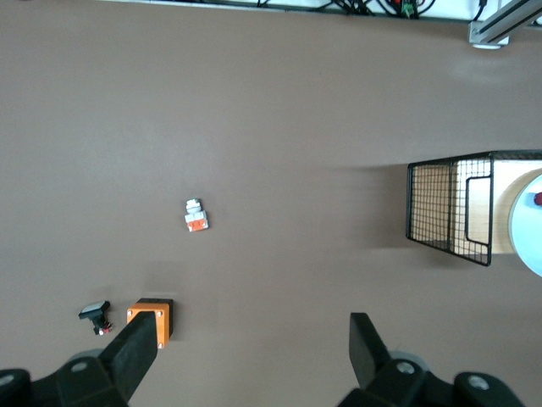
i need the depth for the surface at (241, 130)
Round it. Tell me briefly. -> Estimated at 0.67 m.
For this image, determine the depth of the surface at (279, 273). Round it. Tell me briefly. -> Roughly 0.69 m from the viewpoint.
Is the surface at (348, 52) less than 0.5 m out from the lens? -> No.
